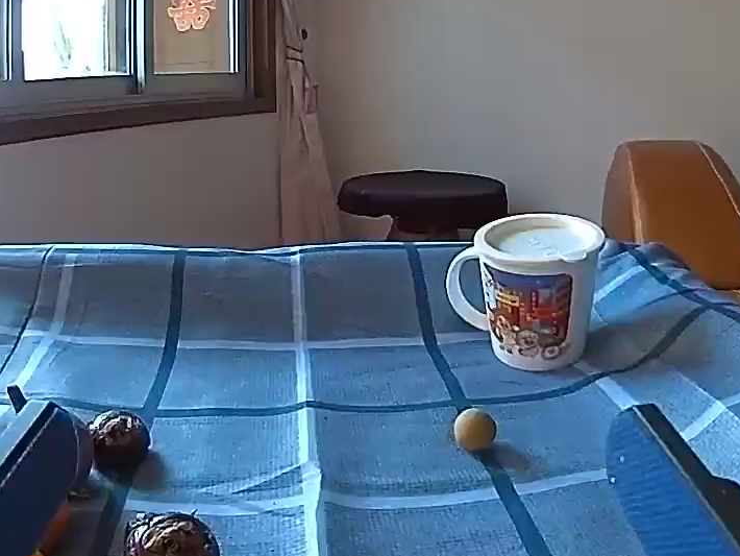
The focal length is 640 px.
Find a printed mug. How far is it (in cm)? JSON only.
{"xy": [538, 259], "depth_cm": 42.4}
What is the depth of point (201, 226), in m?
2.235
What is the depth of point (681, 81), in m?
2.164
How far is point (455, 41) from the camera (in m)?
2.527
